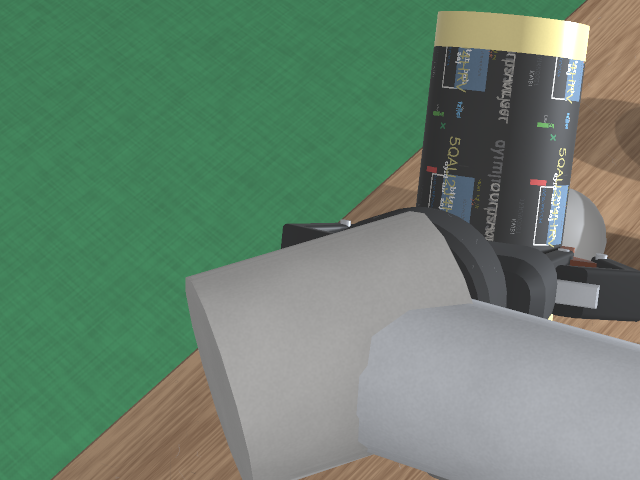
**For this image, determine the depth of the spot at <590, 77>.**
95.9 cm

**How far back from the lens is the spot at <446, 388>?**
29.4 cm

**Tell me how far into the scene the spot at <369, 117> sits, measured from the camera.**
195.6 cm

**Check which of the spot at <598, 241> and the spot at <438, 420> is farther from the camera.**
The spot at <598, 241>

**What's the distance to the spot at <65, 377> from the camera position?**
170.5 cm

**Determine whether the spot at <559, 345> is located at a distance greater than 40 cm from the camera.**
No

